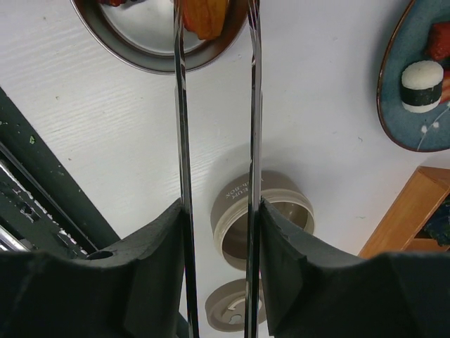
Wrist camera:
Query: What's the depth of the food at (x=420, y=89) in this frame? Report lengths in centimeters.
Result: 25.2 centimeters
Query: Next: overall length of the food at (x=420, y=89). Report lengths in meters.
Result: 0.048 meters
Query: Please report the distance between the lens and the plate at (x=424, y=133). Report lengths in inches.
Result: 12.2 inches
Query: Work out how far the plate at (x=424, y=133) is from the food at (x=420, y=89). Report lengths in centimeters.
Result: 8.0 centimeters
